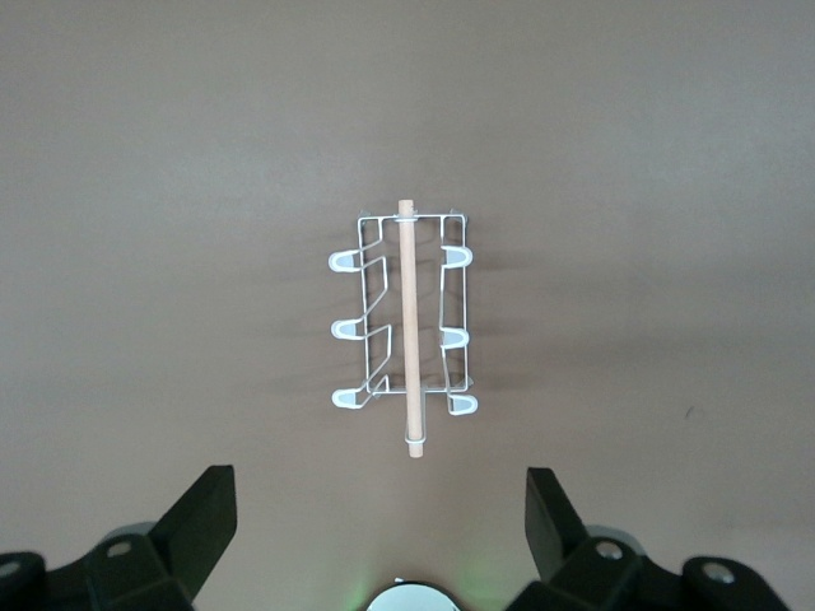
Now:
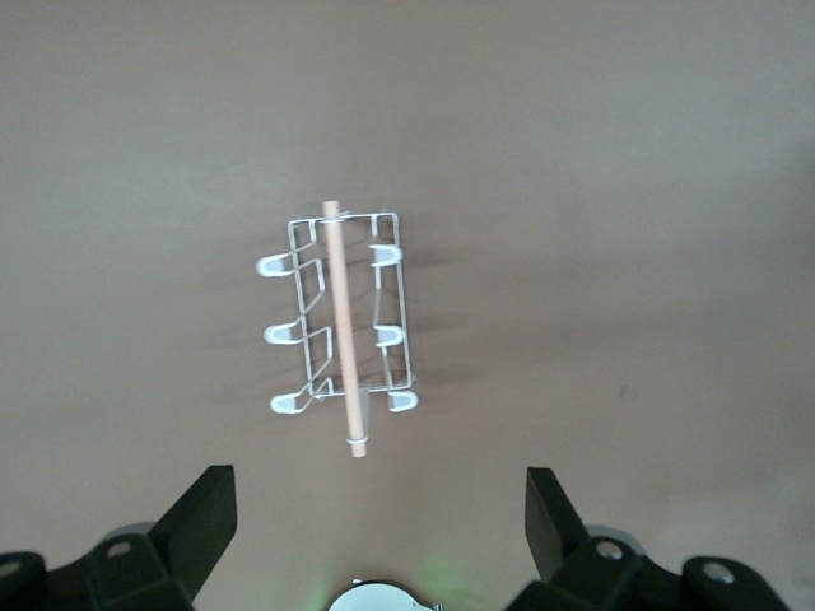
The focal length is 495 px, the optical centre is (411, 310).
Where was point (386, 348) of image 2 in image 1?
[446, 350]
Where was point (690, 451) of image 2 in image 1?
[760, 482]
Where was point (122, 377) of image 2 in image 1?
[189, 360]
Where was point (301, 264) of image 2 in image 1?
[367, 261]
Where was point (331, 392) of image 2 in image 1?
[388, 390]
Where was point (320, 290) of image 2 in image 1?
[384, 288]
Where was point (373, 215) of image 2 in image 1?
[442, 216]
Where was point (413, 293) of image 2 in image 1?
[476, 296]
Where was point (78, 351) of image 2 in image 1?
[151, 333]
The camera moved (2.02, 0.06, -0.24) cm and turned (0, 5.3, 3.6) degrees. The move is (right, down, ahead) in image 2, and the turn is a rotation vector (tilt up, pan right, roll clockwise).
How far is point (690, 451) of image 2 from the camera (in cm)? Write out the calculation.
Same point in image 1: (760, 482)
Lens distortion: small
Without the rotation = (760, 482) rotated by (0, -5.3, -3.6) degrees = (705, 452)
Parallax in x = 705 - 690 = 15 px
Pixels from centre = 705 - 411 = 294 px
Depth = (focal length * move right - pixels from centre * move ahead) / parallax = (495 * 2.02 - 294 * (-0.24)) / 15 = (999.9 - (-70.56)) / 15 = 1070.46 / 15 = 71.4 cm
